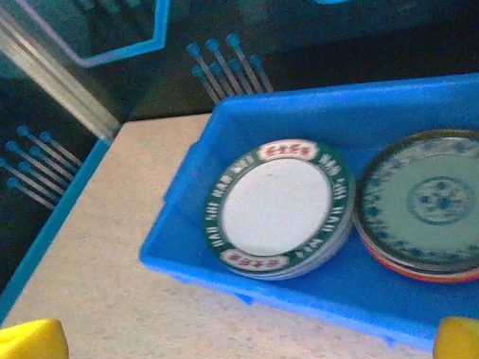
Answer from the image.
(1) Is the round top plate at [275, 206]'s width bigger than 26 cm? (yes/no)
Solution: no
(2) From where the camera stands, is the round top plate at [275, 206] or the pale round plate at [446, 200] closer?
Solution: Checking the round top plate at [275, 206] against the pale round plate at [446, 200], the one with less depth is the pale round plate.
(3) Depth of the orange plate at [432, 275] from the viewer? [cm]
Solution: The depth of the orange plate at [432, 275] is 31.6 cm.
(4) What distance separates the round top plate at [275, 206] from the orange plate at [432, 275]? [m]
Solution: Straight-line distance, the round top plate at [275, 206] to the orange plate at [432, 275]: 0.187 m.
